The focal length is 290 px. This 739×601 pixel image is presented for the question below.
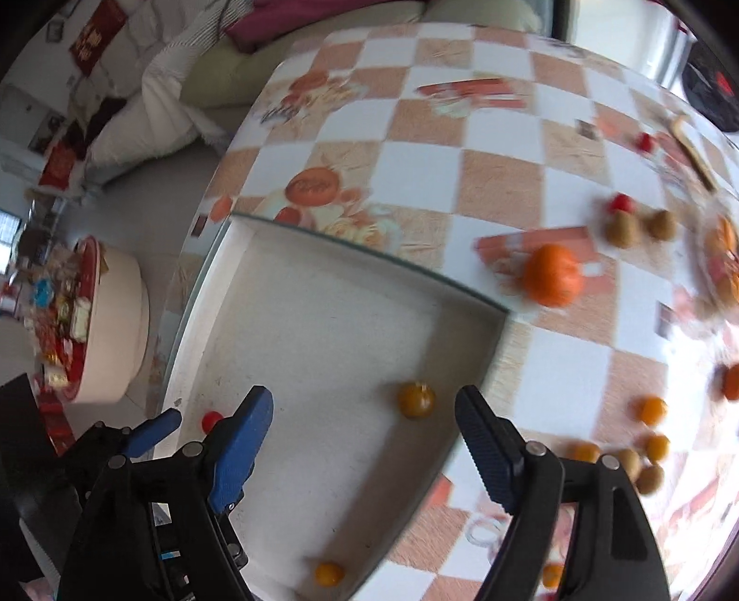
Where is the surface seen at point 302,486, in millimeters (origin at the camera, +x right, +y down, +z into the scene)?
(-47, 132, 172)

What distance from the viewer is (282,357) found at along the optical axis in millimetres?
198

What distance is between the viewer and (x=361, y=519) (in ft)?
0.517

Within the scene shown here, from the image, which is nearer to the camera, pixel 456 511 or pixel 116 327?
pixel 456 511

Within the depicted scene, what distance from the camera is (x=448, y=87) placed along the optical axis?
0.717 feet

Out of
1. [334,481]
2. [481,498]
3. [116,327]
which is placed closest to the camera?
[481,498]

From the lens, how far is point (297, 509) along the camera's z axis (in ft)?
0.554

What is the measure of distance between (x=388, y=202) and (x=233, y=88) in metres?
0.723

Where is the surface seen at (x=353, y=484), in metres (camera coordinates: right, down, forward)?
(-0.010, 0.122, 0.165)

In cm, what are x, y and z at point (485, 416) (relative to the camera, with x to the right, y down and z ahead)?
(3.8, 3.8, 8.4)

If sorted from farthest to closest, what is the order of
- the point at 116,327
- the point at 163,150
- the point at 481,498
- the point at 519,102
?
the point at 163,150 → the point at 116,327 → the point at 519,102 → the point at 481,498

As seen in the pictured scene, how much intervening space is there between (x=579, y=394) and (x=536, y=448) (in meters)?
0.117

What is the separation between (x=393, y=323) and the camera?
0.184m

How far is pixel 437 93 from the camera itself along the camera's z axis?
0.720 feet

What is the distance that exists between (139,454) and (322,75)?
417mm

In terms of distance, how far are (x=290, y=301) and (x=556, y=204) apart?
0.211 metres

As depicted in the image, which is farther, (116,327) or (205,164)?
(205,164)

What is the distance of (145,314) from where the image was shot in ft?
3.403

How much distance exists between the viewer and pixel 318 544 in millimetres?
159

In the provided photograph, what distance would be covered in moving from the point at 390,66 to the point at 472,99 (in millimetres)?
109

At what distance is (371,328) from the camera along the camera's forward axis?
0.187 meters

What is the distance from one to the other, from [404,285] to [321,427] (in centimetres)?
10.9

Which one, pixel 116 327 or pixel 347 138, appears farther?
pixel 116 327
